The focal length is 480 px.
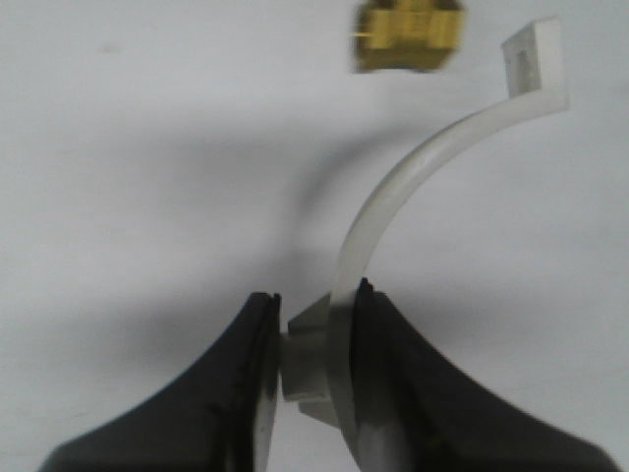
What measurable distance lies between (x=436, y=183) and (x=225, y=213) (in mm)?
86

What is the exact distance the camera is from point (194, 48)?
17.9 cm

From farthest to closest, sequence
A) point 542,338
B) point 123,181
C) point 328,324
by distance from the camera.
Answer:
point 542,338 → point 123,181 → point 328,324

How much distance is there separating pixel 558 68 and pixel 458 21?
0.058 metres

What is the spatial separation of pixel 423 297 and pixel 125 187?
124 mm

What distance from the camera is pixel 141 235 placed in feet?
0.587

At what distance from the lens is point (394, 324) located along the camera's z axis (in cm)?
10.0

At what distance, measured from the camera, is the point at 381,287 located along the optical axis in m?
0.195

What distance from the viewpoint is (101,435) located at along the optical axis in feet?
0.206

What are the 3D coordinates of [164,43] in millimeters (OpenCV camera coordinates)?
(-55, -62, 177)

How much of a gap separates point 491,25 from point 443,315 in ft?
0.394

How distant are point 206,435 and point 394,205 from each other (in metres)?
0.073

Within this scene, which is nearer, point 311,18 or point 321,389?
point 321,389

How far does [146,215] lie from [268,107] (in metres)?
0.061

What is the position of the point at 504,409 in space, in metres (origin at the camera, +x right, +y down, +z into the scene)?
(0.028, 0.029, 0.073)

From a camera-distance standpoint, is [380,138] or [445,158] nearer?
[445,158]

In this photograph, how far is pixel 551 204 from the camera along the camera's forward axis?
0.674ft

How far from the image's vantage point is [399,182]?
0.119 metres

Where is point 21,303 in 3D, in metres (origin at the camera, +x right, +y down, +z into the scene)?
(-0.105, 0.032, 0.173)

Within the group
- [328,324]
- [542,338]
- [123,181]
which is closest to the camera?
[328,324]

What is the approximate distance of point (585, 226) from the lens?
0.208 meters

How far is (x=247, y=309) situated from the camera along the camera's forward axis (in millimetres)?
110
